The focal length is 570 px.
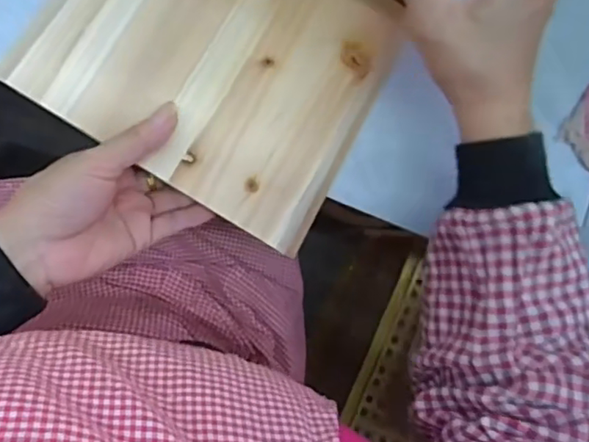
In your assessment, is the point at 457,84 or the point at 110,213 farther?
the point at 110,213

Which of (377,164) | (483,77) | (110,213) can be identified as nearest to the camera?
(483,77)

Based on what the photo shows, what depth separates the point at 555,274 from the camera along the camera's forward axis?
0.34 metres

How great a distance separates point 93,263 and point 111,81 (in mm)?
121

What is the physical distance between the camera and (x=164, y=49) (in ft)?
1.26

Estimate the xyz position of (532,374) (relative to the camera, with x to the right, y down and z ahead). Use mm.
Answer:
(134, 87, 328)

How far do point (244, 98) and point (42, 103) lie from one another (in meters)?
0.13

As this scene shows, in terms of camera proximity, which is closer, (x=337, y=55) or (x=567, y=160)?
(x=337, y=55)

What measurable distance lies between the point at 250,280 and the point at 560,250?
260 mm

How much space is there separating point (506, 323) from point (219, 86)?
0.24m

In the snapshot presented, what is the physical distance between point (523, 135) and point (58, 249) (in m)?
0.28

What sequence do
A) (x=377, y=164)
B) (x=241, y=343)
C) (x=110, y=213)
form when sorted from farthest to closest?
(x=241, y=343), (x=377, y=164), (x=110, y=213)

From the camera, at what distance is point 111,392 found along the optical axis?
226 millimetres

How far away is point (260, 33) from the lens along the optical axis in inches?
15.66

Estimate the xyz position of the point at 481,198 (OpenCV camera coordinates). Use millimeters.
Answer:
(117, -14, 362)

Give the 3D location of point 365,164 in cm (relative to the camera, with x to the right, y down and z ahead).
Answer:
(5.3, -4.3, 42.9)

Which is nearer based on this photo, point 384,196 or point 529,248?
point 529,248

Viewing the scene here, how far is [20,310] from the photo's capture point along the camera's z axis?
33.6 centimetres

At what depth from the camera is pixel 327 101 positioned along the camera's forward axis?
402 mm

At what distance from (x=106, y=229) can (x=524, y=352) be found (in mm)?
268

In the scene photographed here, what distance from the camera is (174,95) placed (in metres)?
0.38

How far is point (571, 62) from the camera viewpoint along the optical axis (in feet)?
1.52

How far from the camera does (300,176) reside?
15.73 inches
